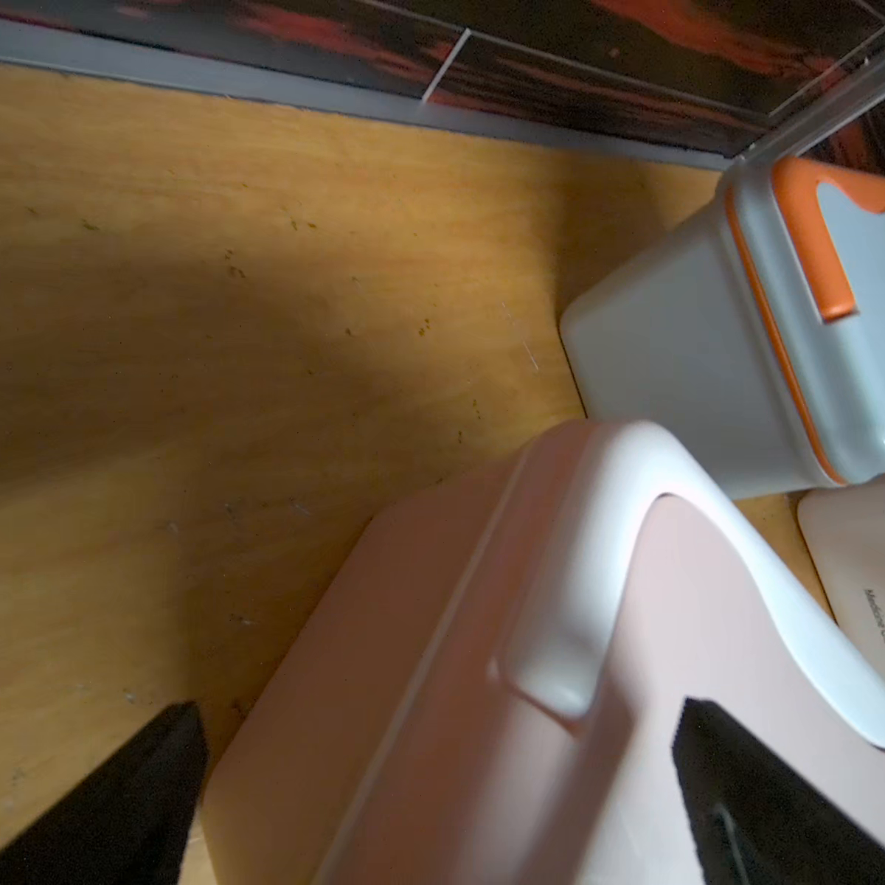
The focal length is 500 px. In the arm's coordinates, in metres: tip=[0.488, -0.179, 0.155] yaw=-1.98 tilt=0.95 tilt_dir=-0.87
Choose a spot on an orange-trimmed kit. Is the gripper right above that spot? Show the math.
Orange-trimmed kit: pixel (779, 345)
Going straight down, the gripper lands at: (253, 680)
Error right in the image ≈ 0.200 m
Error up in the image ≈ 0.141 m
Image right, in the arm's axes = (cos(yaw), sin(yaw)) = (cos(-1.98), sin(-1.98)) = (-0.398, -0.917)
Image up, in the arm's axes = (-sin(yaw), cos(yaw)) = (0.917, -0.398)
Move = error right × image right + error up × image up = 0.200 × (-0.398, -0.917) + 0.141 × (0.917, -0.398) = (0.050, -0.240) m
Target = tip + move = (0.488, -0.179) + (0.050, -0.240) = (0.538, -0.419) m
Length of the move = √(0.050² + (-0.240)²) = 0.245 m
Lined up (within 0.02 m)? 0.245 ≥ 0.02, so no
